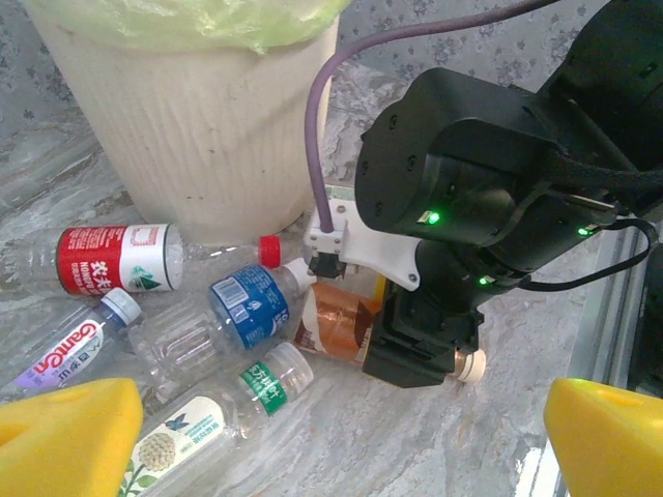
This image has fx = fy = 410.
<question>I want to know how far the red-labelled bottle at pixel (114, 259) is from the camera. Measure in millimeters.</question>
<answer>about 350 mm</answer>
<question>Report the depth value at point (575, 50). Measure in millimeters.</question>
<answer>about 179 mm</answer>
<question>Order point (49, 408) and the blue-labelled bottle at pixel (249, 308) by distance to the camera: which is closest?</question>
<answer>point (49, 408)</answer>
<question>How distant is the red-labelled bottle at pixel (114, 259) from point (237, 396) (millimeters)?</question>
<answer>about 165 mm</answer>
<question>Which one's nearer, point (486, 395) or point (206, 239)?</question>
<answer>point (486, 395)</answer>
